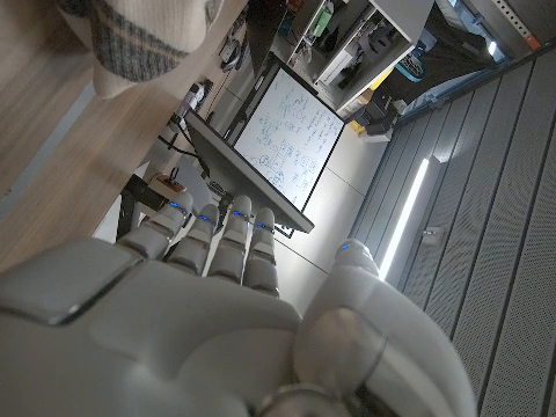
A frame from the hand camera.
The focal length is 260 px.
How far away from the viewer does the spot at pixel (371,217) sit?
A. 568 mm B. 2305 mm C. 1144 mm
B
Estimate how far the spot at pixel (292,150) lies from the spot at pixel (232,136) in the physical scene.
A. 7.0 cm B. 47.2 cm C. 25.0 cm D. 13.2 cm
B
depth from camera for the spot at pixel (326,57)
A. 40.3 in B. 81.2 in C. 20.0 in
B
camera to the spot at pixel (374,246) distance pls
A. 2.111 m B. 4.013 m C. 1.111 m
A
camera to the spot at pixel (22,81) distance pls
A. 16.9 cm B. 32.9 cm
A
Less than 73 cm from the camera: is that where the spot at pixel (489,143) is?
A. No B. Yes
A
